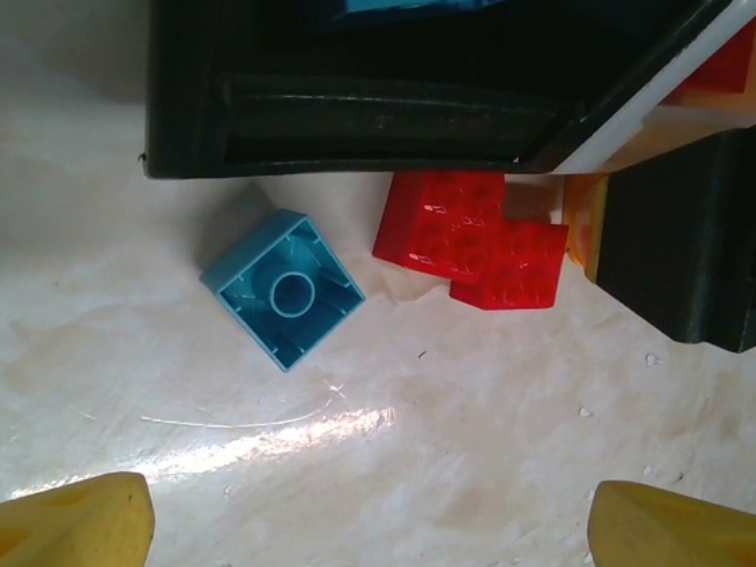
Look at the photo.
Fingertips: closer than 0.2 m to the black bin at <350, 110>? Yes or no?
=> Yes.
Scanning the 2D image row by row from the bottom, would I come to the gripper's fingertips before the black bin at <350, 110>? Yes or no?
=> Yes.
